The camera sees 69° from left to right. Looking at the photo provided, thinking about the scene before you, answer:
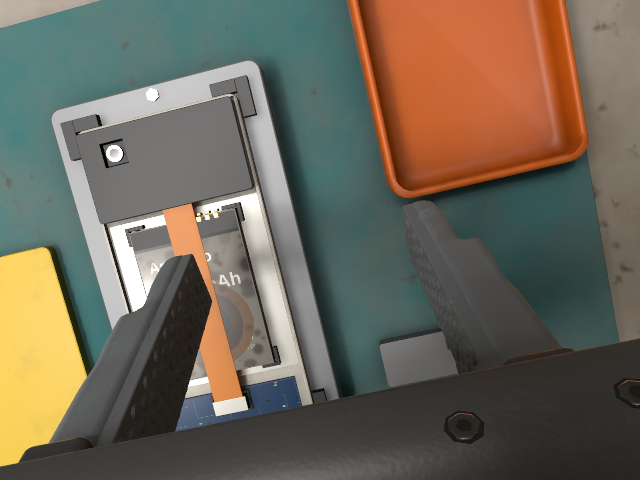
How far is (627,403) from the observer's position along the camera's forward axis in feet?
0.177

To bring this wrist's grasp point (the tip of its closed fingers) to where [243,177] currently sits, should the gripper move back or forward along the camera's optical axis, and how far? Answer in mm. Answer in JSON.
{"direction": "forward", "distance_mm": 24}

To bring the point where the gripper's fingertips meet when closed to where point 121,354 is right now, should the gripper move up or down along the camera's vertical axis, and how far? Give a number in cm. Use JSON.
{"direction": "down", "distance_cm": 2.2}

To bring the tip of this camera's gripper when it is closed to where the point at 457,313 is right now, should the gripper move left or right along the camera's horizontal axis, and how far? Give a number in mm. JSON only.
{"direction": "right", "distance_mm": 34}

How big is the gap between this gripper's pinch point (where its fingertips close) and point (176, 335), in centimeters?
4.8

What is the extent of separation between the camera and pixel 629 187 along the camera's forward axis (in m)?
0.193

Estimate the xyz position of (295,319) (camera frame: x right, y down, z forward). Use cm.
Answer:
(-1.0, 3.3, 19.1)

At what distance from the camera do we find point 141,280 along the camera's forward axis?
189 mm

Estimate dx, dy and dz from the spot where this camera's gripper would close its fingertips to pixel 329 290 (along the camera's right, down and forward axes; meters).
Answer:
(0.010, 0.017, 0.048)

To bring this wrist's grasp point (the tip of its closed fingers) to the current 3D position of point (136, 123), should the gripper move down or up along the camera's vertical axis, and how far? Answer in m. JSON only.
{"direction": "up", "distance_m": 0.049}

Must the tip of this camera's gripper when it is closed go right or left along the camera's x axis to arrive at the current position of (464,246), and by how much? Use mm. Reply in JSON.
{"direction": "right", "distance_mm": 41}

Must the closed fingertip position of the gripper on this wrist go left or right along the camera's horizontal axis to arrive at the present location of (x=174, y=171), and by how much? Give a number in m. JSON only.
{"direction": "left", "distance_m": 0.050}

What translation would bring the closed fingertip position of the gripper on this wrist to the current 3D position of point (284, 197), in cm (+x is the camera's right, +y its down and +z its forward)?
(-0.9, -2.2, 3.2)

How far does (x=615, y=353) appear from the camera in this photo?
0.061 meters

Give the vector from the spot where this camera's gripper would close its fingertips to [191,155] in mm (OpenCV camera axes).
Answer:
(-43, -37, 24)

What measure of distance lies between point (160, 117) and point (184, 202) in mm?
33

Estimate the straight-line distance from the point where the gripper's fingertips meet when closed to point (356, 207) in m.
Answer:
0.052

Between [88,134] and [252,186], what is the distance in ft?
0.217

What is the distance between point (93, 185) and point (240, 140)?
60 mm

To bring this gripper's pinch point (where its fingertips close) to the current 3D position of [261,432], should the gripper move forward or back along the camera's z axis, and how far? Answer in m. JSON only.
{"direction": "back", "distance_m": 0.090}
